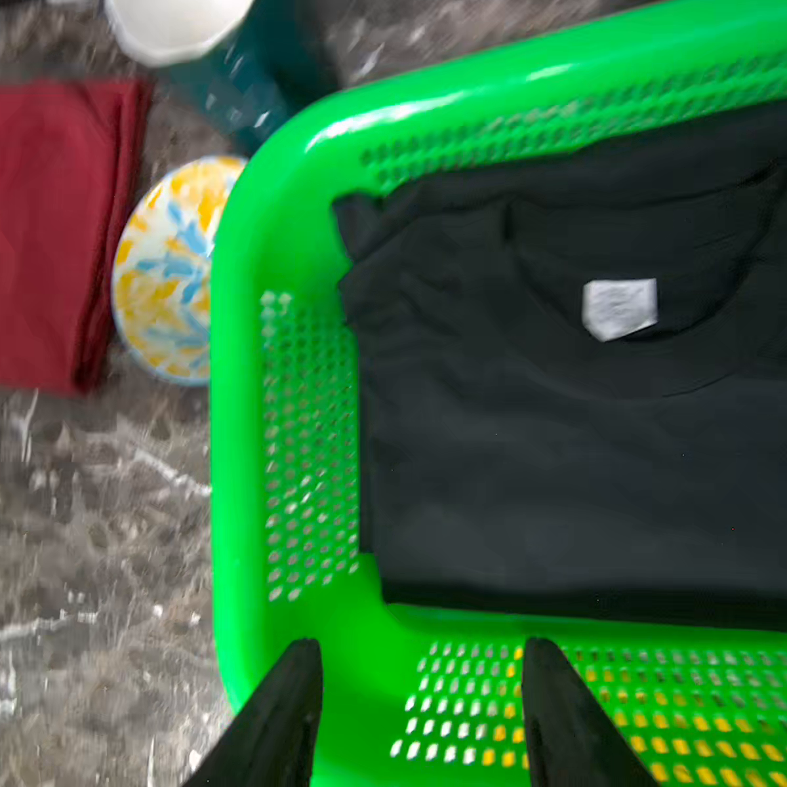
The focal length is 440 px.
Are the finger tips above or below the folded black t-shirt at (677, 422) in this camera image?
Below

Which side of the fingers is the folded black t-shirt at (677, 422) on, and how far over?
12.2 cm right

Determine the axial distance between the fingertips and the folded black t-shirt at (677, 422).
Approximately 12.0 cm

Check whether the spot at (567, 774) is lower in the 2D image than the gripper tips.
Yes

